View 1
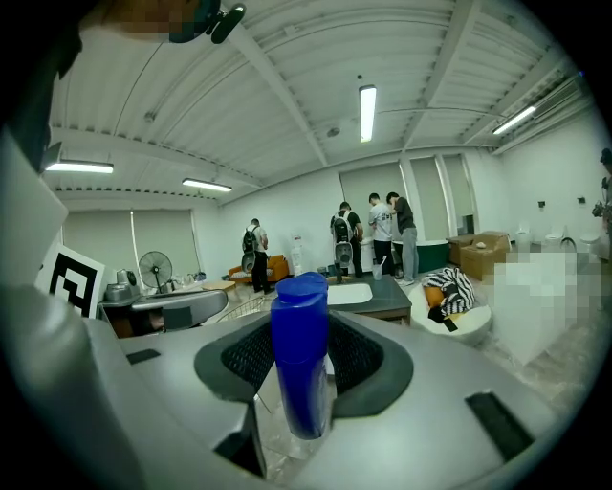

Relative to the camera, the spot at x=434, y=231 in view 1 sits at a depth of 2.71 meters.
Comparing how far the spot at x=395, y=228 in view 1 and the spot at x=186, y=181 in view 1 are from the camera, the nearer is the spot at x=186, y=181 in view 1.
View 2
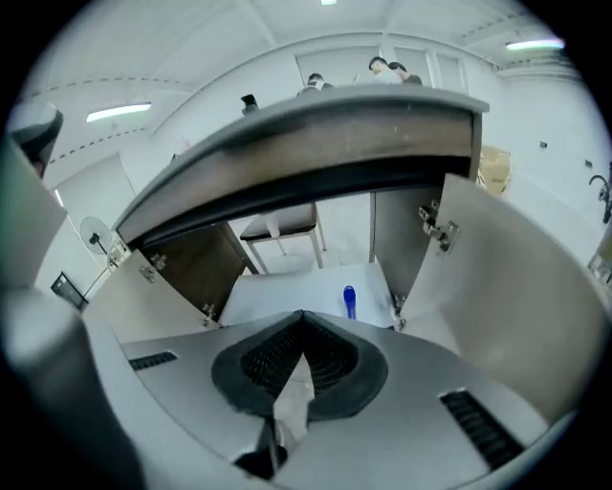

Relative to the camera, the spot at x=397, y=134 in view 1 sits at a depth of 2.28 meters.
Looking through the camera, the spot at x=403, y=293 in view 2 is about 0.35 meters away.
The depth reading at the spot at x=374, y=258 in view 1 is 2.77 meters.
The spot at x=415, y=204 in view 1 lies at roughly 2.76 meters from the camera.
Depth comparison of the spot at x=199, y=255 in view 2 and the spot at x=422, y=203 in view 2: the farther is the spot at x=199, y=255 in view 2.
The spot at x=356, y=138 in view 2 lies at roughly 0.11 meters from the camera.
